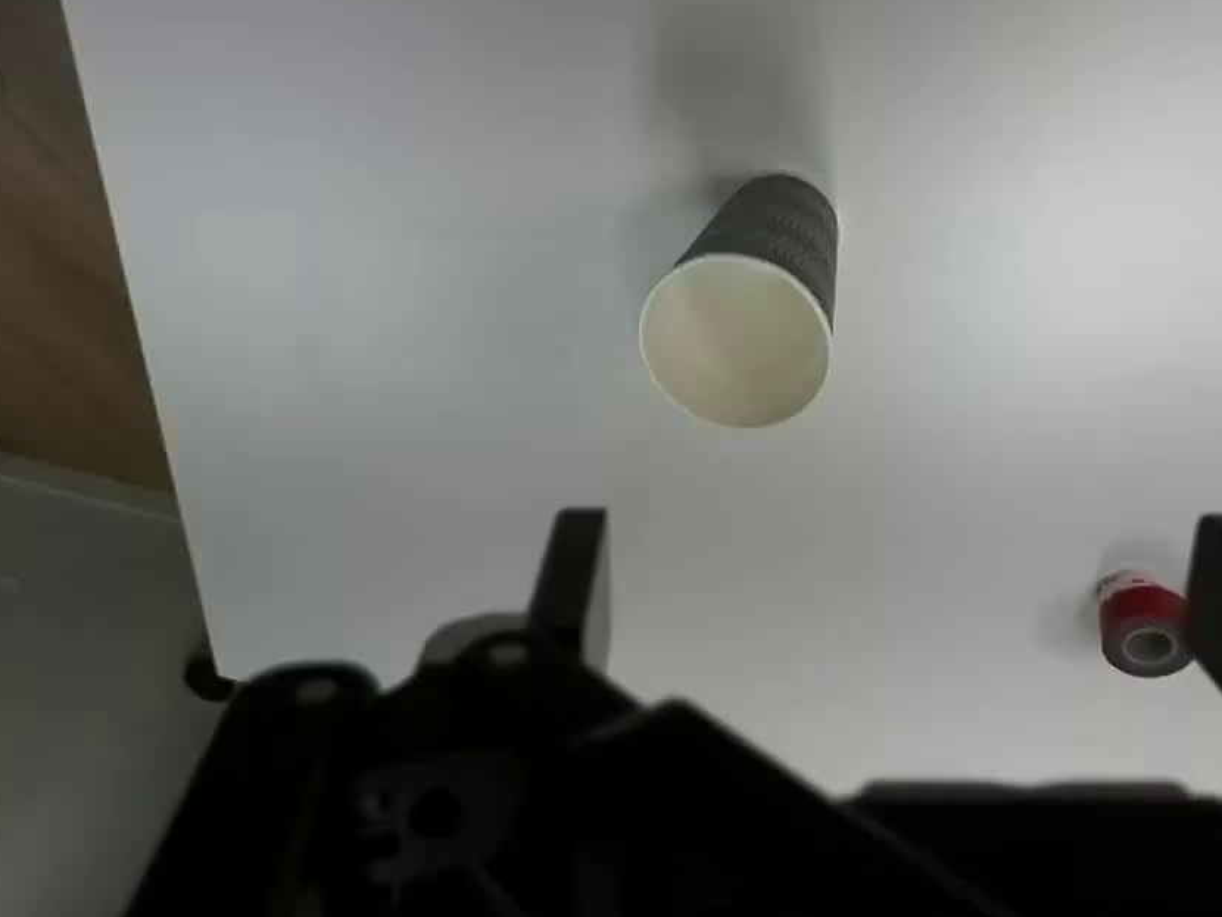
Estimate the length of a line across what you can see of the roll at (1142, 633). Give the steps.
True span: about 6.6 cm
Edges: (1135, 568), (1148, 676)
Span in the image = sqrt((1148 - 1135)^2 + (676 - 568)^2) = 109 px
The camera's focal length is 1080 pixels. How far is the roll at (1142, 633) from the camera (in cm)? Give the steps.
Depth = focal length * true span / span in the image = 1080 * 6.6 / 109 = 65.4 cm
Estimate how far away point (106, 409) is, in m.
2.03
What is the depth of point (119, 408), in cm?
202.4
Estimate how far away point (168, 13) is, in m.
0.58
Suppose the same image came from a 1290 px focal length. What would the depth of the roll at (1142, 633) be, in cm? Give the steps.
Depth = focal length * true span / span in the image = 1290 * 6.6 / 109 = 78.1 cm
